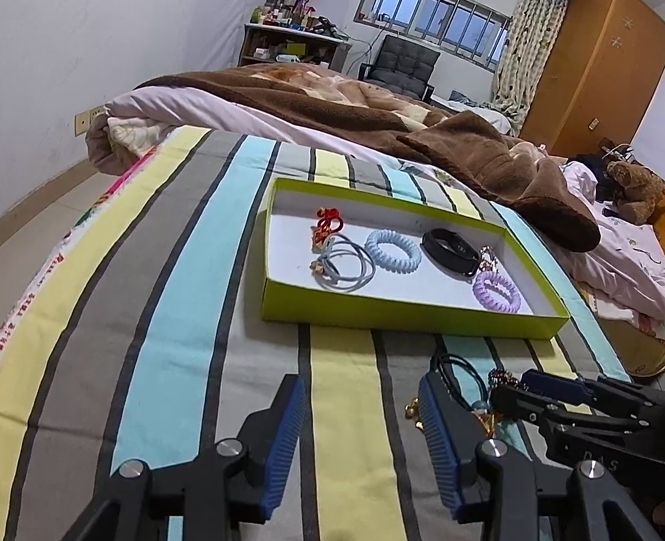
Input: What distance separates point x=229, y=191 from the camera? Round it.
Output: 13 in
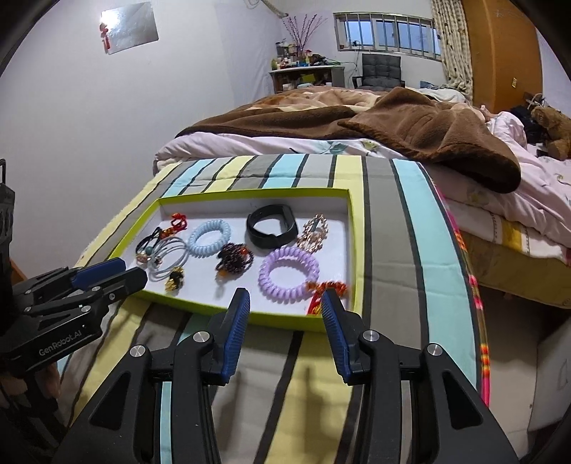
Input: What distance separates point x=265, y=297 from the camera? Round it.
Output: 7 in
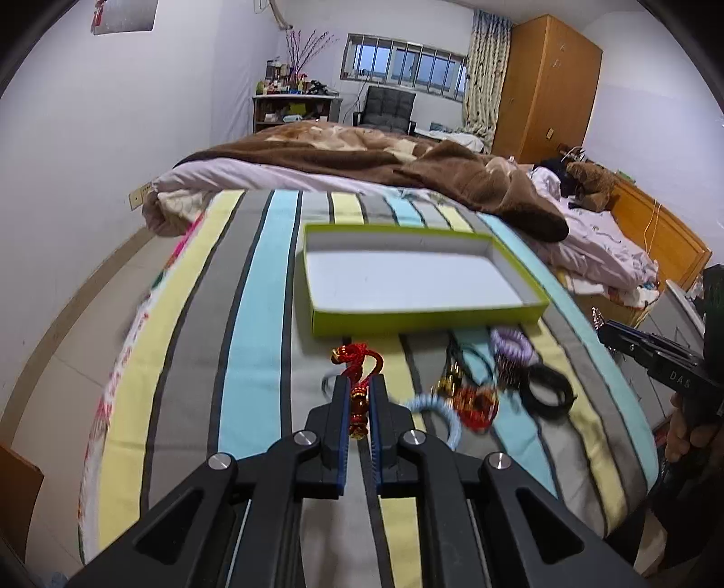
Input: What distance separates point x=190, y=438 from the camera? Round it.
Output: 6 in
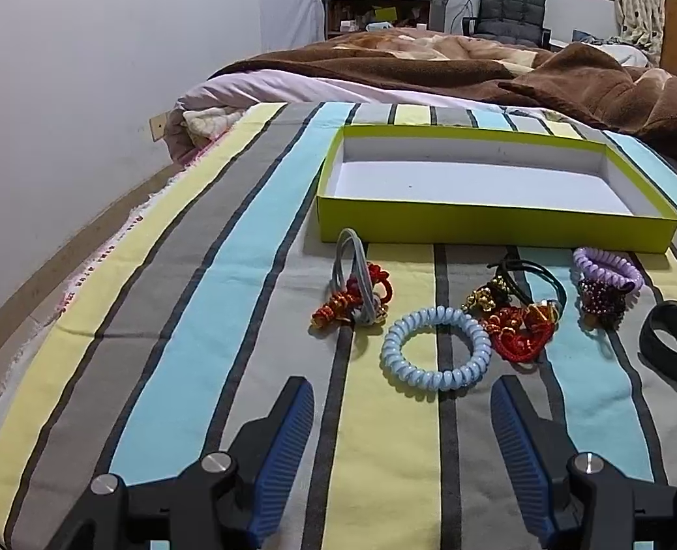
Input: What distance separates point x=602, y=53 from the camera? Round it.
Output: 27 in
